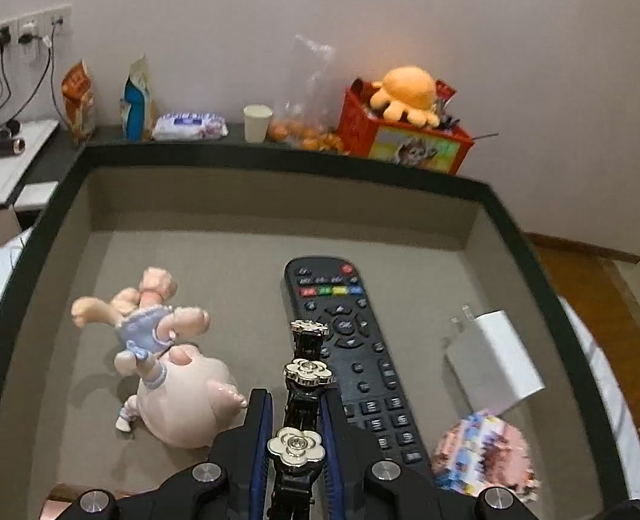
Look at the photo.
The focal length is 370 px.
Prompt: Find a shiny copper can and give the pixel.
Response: shiny copper can not found

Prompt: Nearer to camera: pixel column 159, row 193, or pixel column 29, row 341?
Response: pixel column 29, row 341

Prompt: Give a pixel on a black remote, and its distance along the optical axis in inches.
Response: column 347, row 341, 7.0 inches

